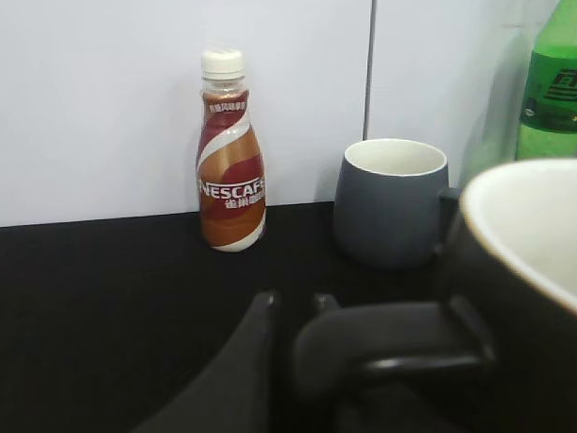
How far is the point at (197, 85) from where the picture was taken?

16.0 inches.

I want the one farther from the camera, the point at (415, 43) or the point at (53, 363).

The point at (415, 43).

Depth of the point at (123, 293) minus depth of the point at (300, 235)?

-2.8 inches.

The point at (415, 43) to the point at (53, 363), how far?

14.9 inches.

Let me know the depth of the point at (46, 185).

16.9 inches.

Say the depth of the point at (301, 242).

16.0 inches.

